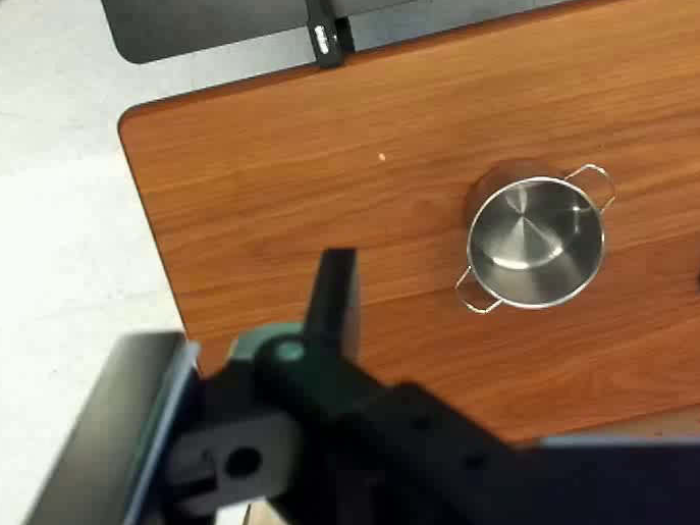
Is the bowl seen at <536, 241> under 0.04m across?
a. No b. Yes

a

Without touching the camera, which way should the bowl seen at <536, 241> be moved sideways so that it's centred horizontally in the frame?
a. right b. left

b

